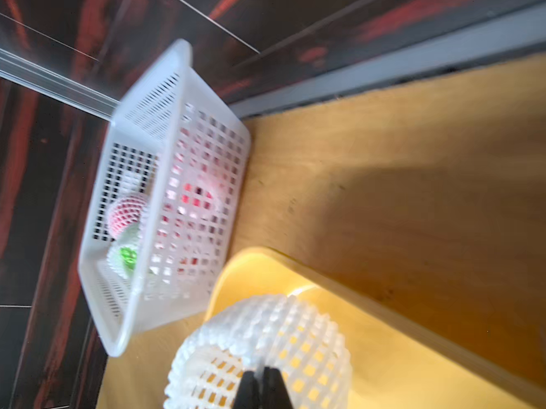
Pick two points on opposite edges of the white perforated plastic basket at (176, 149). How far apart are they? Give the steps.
Physical size ~ 21.1 cm
Opposite edges: (134, 331), (194, 72)
Size in pixels = sqrt((194 - 134)**2 + (331 - 72)**2) = 266 px
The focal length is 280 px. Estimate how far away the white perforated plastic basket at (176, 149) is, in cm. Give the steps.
Distance from the camera = focal length * physical size / size in pixels = 280 * 21.1 / 266 = 22.2 cm
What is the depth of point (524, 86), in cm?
13.8
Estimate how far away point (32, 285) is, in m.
0.59
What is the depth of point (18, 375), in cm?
59.8
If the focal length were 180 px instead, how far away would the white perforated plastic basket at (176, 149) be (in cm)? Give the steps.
Distance from the camera = focal length * physical size / size in pixels = 180 * 21.1 / 266 = 14.3 cm
